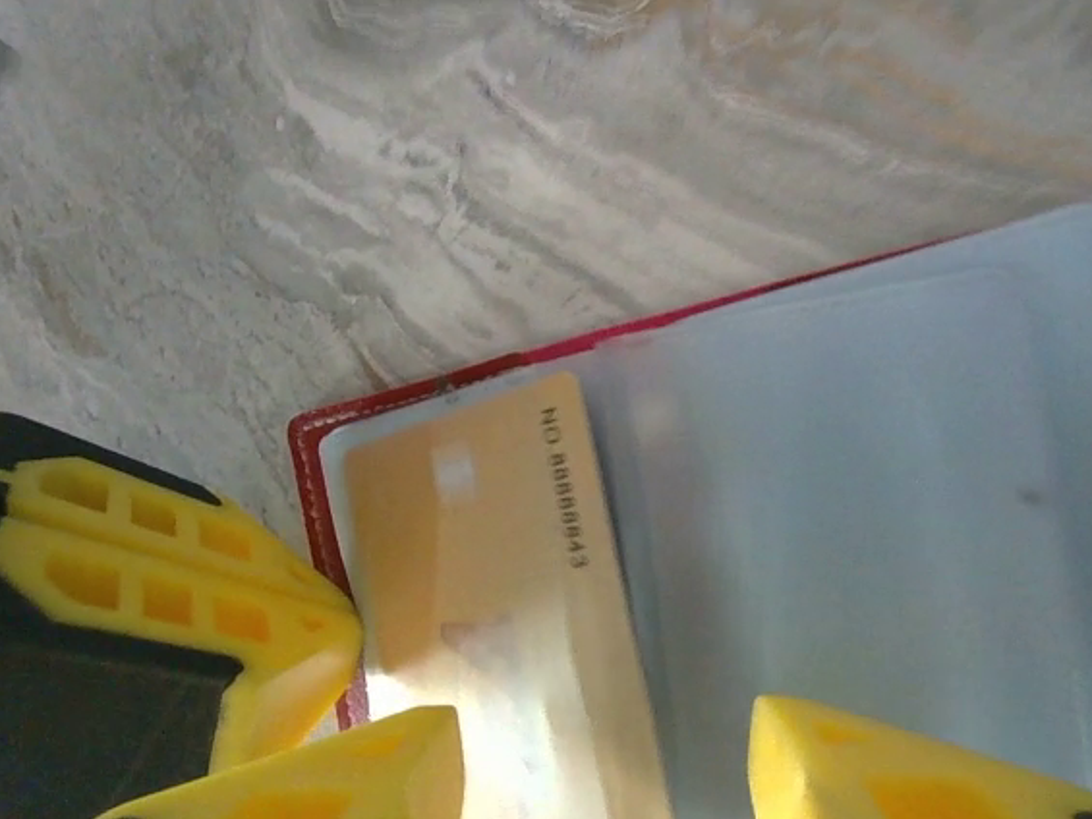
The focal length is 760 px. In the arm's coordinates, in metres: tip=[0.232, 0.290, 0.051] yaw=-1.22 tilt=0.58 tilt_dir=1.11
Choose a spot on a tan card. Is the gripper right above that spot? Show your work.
Tan card: pixel (486, 576)
Going straight down, the gripper lands at: (690, 659)
Error right in the image ≈ -0.031 m
Error up in the image ≈ 0.015 m
Image right, in the arm's axes = (cos(yaw), sin(yaw)) = (cos(-1.22), sin(-1.22)) = (0.344, -0.939)
Image up, in the arm's axes = (-sin(yaw), cos(yaw)) = (0.939, 0.344)
Move = error right · image right + error up · image up = -0.031 · (0.344, -0.939) + 0.015 · (0.939, 0.344) = (0.003, 0.034) m
New position = tip + move = (0.232, 0.290) + (0.003, 0.034) = (0.235, 0.324) m
Distance to move = √(0.003² + 0.034²) = 0.034 m
Lined up (within 0.02 m)? 0.034 ≥ 0.02, so no
